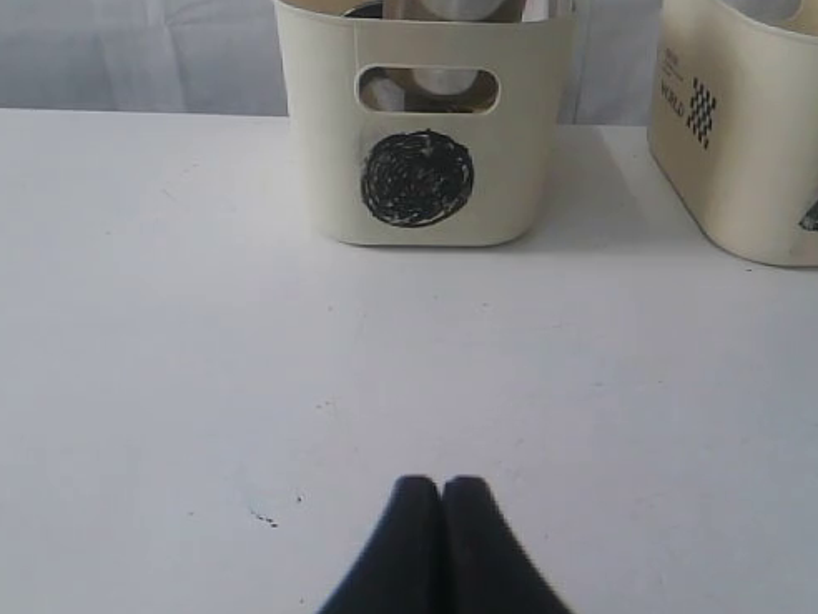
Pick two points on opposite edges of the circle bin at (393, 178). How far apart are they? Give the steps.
True size ≈ 15.6 cm
Opposite edges: (288, 100), (559, 100)
Apparent size = 559 - 288 = 271 px
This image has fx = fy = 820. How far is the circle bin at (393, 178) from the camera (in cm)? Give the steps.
Depth = focal length * true size / apparent size = 820 * 15.6 / 271 = 47.2 cm
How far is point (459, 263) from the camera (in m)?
0.507
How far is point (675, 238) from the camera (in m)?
0.542
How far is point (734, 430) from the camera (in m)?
0.390
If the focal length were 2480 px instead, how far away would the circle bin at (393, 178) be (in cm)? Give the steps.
Depth = focal length * true size / apparent size = 2480 * 15.6 / 271 = 142.8 cm
